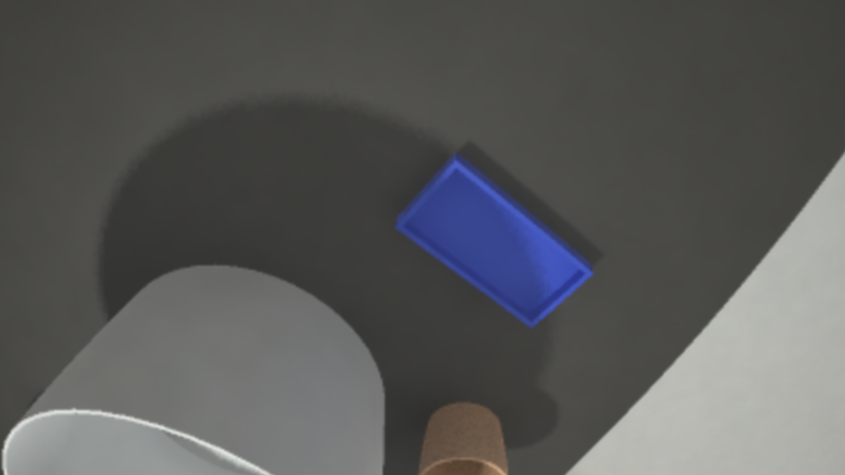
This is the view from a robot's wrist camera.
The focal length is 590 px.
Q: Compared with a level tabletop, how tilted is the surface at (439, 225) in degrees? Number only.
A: 1
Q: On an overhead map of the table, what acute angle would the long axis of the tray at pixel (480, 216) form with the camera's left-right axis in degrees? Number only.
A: 39
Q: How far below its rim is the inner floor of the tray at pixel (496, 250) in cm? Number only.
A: 1.0
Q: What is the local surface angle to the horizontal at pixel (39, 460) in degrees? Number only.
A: 86
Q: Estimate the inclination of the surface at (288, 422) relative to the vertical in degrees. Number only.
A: 4
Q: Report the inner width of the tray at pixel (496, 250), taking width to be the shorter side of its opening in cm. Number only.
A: 4.9
